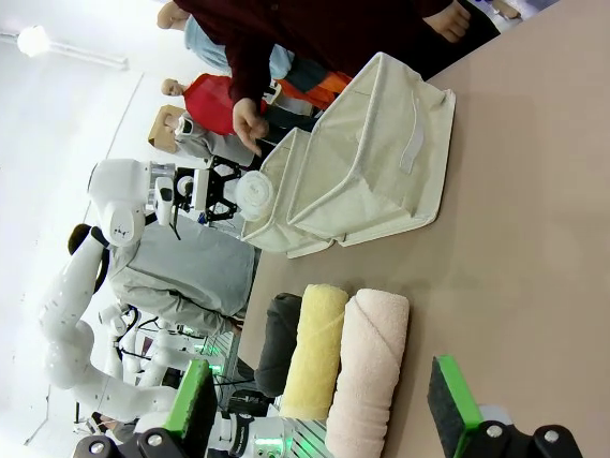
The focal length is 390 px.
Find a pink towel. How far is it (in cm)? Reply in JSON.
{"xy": [375, 322], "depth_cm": 45.8}
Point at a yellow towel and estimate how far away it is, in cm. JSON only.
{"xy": [309, 392], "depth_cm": 57.7}
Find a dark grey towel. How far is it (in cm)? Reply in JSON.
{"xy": [284, 308], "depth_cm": 74.9}
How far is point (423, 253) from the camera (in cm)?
50.2
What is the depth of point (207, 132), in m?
3.75
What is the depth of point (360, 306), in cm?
47.4
